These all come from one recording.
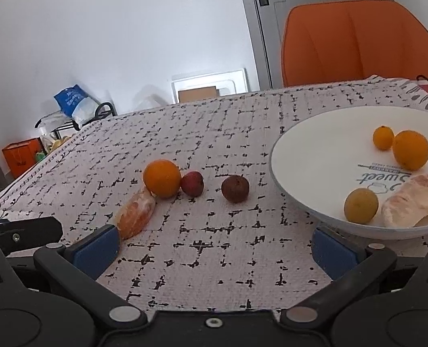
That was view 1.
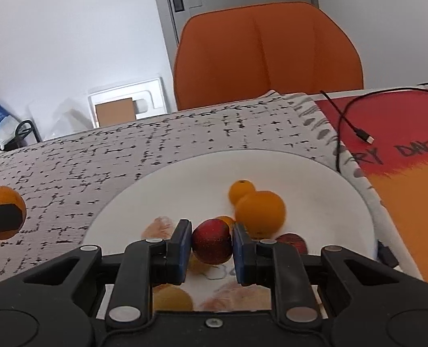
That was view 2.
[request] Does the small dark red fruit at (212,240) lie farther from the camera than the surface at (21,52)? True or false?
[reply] false
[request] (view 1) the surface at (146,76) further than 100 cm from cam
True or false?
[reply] true
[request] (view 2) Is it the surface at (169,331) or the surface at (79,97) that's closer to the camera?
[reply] the surface at (169,331)
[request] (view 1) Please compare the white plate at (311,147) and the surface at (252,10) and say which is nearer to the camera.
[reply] the white plate at (311,147)
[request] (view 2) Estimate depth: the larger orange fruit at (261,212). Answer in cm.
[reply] approx. 21.3 cm
